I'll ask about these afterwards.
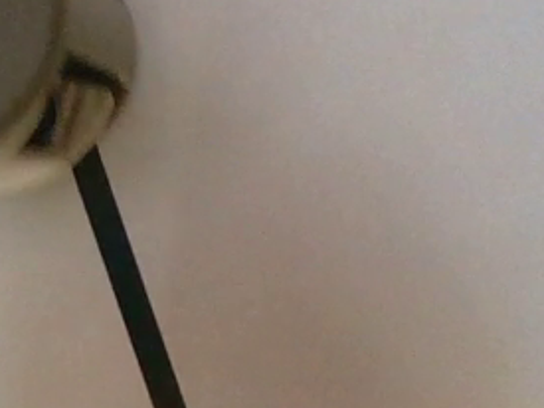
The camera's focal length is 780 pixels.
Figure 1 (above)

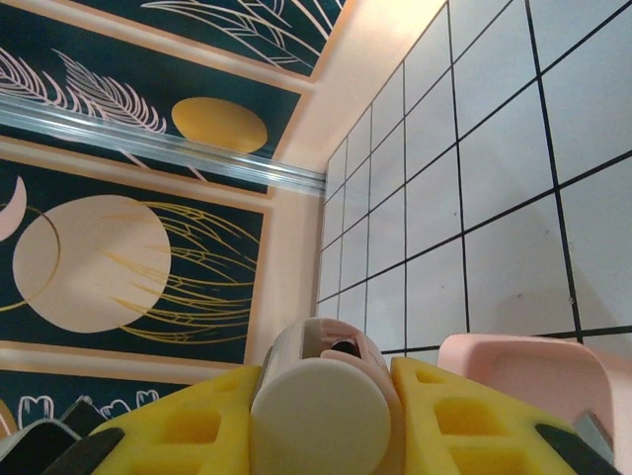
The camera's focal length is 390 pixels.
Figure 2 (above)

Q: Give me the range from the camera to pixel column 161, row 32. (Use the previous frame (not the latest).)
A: ~0.094 meters
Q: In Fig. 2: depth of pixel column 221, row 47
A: ~0.564 meters
